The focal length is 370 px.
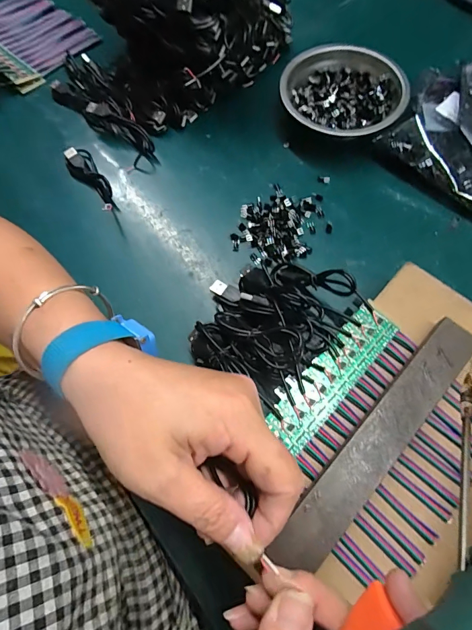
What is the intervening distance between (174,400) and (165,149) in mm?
337

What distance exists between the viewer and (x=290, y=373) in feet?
0.907

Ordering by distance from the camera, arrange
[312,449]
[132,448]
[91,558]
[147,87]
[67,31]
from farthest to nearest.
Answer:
[67,31], [147,87], [312,449], [91,558], [132,448]

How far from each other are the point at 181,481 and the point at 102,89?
17.56 inches

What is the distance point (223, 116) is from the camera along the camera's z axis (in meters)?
0.436

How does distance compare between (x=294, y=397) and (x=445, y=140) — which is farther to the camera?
(x=445, y=140)

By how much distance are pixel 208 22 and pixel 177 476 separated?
0.400 meters

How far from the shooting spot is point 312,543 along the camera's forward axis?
225mm

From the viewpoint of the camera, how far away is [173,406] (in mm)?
166

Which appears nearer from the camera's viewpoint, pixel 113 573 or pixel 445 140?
pixel 113 573

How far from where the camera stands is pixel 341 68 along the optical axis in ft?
1.418

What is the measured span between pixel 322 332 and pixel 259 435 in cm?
13.6

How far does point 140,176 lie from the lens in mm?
406

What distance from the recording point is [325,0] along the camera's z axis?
1.865 ft

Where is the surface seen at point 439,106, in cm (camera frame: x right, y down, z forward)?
(20.5, -21.0, 37.7)

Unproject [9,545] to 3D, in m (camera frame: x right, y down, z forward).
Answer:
(-0.111, 0.113, 0.183)

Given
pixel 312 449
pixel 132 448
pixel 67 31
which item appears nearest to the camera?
pixel 132 448

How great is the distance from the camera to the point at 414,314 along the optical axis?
29.6 cm

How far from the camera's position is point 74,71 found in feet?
1.459

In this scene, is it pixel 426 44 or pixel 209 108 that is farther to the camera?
pixel 426 44

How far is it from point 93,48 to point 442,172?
1.499 feet

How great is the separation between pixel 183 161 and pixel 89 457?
1.019 feet

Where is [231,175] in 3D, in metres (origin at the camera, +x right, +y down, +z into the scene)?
(-0.005, -0.151, 0.404)
